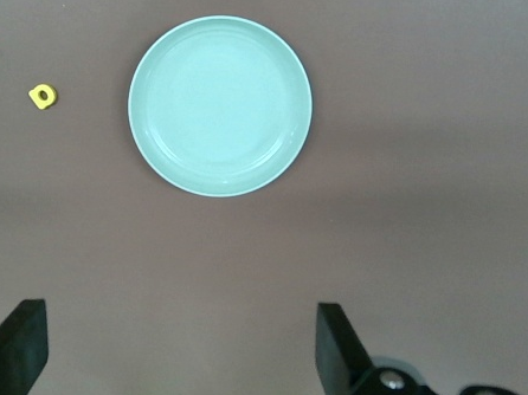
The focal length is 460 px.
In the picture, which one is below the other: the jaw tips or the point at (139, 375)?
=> the point at (139, 375)
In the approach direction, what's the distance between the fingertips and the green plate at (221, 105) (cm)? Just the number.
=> 36.2
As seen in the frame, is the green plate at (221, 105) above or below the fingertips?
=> above
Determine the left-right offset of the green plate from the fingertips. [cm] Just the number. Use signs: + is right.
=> 2.1
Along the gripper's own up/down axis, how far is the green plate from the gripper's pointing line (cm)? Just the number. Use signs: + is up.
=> 6.4
